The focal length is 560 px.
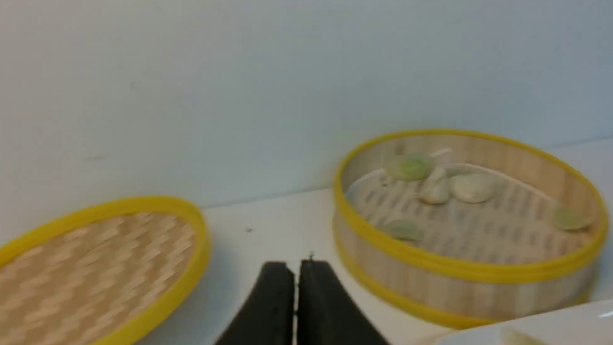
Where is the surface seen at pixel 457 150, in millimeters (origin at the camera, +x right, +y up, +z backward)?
(181, 27, -687)

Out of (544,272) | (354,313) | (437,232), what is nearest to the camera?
(354,313)

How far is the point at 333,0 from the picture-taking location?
1.909 ft

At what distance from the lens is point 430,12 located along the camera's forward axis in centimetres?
62.9

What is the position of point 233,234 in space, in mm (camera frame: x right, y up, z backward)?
(-80, -68, -614)

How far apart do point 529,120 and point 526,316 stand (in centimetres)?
34.6

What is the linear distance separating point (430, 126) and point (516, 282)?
281 mm

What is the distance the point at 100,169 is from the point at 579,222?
0.493 meters

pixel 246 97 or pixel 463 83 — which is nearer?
pixel 246 97

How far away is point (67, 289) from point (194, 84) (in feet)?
0.765

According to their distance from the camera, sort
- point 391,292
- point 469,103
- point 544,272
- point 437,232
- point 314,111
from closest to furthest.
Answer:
1. point 544,272
2. point 391,292
3. point 437,232
4. point 314,111
5. point 469,103

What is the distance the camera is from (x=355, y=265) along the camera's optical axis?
21.48 inches

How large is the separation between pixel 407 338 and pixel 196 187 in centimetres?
28.9

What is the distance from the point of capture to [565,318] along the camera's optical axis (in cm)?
49.6

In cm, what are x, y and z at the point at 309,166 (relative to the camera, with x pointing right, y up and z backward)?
(0.4, 0.8, -68.1)

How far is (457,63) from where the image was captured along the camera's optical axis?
67.8 cm

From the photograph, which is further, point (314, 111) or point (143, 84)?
point (314, 111)

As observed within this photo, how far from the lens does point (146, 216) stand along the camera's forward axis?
57.1 cm

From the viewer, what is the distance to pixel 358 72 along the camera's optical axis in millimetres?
636

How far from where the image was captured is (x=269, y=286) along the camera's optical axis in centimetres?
10.1

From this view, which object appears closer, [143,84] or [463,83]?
[143,84]

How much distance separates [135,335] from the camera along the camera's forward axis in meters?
0.392

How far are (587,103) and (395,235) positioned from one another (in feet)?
1.304
